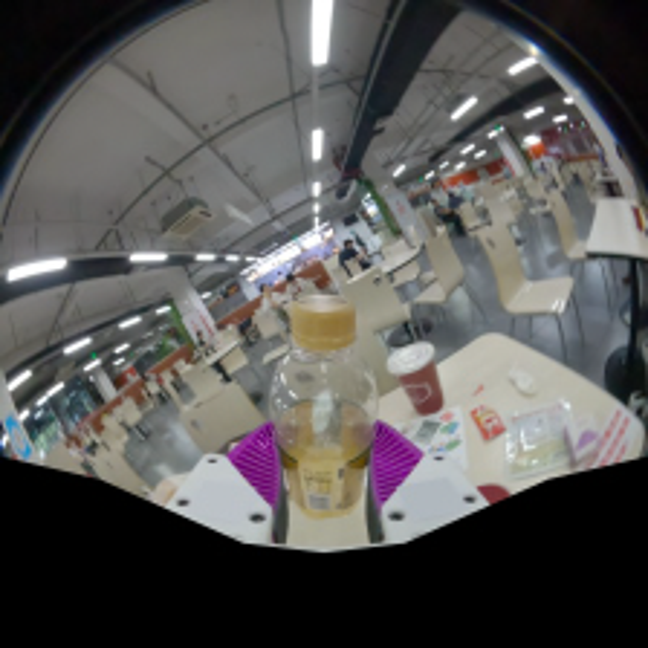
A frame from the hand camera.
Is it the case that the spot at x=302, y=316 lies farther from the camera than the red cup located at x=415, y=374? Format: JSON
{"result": false}
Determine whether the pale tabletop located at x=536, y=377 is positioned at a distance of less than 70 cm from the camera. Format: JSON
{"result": true}
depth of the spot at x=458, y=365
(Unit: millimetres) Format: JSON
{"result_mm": 517}
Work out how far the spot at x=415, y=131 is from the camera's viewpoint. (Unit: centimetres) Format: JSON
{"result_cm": 458.0}
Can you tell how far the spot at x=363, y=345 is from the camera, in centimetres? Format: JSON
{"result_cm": 86.6}
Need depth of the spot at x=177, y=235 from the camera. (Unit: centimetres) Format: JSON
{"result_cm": 378.2}
